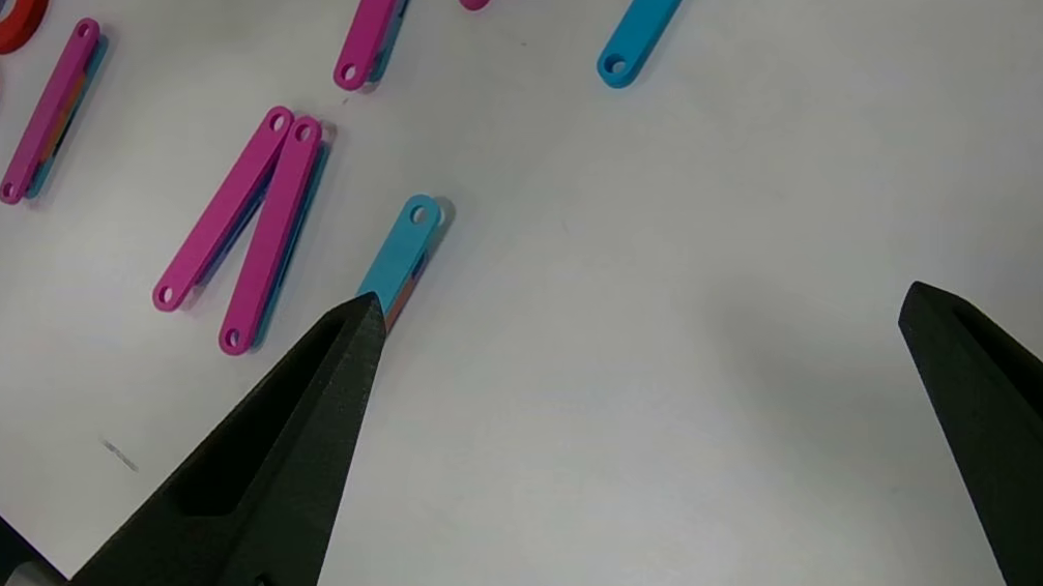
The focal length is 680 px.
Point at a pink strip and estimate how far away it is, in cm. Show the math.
Location: (82, 42)
Edge pixels: (6, 201), (94, 21)
Apparent span = √((94 − 6)² + (201 − 21)²) = 200 px
Real span ≈ 13.2 cm
Distance = focal length × real span ÷ apparent span = 680 × 13.2 ÷ 200 = 44.9 cm
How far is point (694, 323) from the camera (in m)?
0.278
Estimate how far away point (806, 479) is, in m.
0.253
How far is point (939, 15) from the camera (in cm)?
26.7
